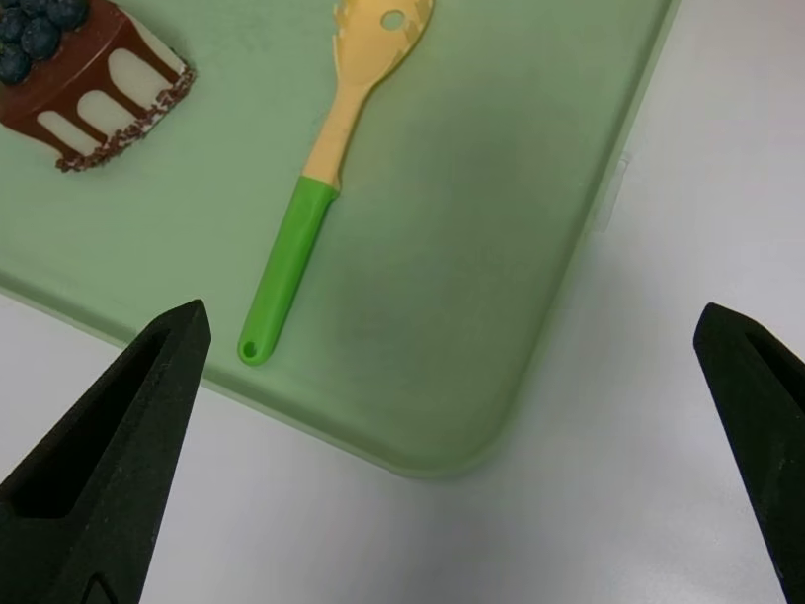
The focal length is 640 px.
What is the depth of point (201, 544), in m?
0.26
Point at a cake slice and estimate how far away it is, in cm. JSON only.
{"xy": [93, 78], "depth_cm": 25.3}
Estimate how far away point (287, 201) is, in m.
0.27
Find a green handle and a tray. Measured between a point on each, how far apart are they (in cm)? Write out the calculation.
Green handle: at (312, 194), depth ~ 25.1 cm
Tray: at (496, 120), depth ~ 24.9 cm
Offset in the image plane ~ 7.7 cm
Depth offset = 25.1 - 24.9 = 0.2 cm
Straight-line distance = sqrt(offset in the image plane**2 + depth offset**2) = sqrt(7.7**2 + 0.2**2) = 7.7 cm
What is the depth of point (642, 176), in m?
0.23
